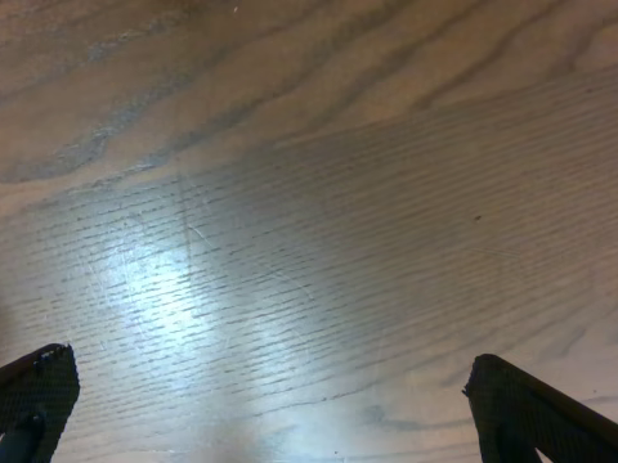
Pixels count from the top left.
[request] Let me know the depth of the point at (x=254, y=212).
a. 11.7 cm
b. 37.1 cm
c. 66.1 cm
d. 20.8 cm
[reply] d. 20.8 cm
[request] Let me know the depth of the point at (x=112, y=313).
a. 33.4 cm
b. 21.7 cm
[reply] b. 21.7 cm
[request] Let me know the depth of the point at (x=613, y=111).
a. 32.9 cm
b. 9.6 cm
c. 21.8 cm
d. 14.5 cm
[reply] c. 21.8 cm
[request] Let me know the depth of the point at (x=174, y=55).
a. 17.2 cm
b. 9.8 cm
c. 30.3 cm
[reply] a. 17.2 cm
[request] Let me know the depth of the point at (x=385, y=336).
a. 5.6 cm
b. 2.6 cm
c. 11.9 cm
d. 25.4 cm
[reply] d. 25.4 cm
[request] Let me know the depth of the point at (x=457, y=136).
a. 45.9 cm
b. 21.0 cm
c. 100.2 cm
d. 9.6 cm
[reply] b. 21.0 cm
